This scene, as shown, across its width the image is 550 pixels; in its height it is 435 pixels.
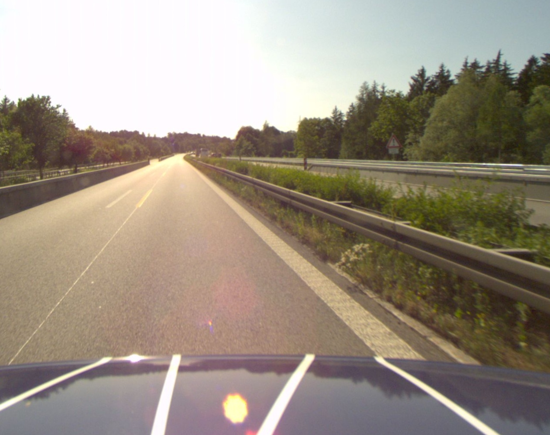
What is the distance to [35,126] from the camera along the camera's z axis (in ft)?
97.8

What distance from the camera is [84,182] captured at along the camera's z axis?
17.9 meters

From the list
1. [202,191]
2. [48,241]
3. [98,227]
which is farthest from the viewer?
[202,191]

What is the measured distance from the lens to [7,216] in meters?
9.34

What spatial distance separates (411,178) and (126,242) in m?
17.1

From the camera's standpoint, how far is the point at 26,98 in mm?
30006

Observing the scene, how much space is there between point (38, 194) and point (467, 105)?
51.3 m

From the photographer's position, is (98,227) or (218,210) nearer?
(98,227)

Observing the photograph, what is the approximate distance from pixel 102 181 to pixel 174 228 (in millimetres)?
16221

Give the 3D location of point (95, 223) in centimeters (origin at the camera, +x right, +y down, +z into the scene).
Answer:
(-443, 22, 904)

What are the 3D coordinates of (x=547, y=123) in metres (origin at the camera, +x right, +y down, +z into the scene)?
(25.00, -9.49, 44.72)

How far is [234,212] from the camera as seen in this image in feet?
35.7

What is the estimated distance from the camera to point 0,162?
68.3ft

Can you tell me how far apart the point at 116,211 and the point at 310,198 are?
5.84 m

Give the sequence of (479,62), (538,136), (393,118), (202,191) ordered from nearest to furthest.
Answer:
1. (202,191)
2. (393,118)
3. (538,136)
4. (479,62)

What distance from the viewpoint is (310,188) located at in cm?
871

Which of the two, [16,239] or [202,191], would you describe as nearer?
[16,239]

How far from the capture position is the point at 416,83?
3074 inches

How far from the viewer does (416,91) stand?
7860 cm

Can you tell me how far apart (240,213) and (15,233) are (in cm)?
562

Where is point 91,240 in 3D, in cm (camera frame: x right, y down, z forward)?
(-361, 51, 725)

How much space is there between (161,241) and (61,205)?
714cm

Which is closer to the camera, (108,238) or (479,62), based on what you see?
(108,238)
